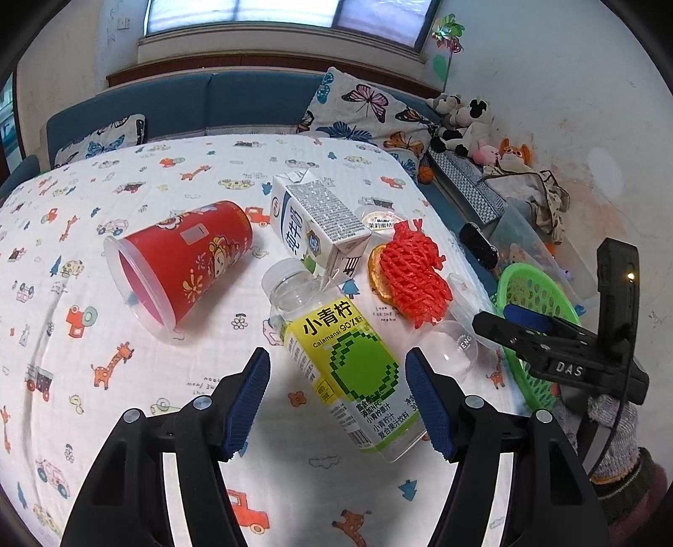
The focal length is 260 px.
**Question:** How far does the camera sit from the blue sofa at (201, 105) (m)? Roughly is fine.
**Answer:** Somewhere near 0.82 m.

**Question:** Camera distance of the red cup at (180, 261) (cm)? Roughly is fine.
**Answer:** The camera is 15 cm from the red cup at (180, 261).

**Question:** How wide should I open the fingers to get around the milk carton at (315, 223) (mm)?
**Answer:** That'd be about 68 mm.

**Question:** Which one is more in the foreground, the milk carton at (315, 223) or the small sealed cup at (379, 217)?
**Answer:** Looks like the milk carton.

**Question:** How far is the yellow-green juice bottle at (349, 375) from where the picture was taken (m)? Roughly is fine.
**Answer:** Looks like 0.15 m.

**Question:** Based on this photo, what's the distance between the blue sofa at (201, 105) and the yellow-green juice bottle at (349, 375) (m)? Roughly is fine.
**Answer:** Around 1.23 m.

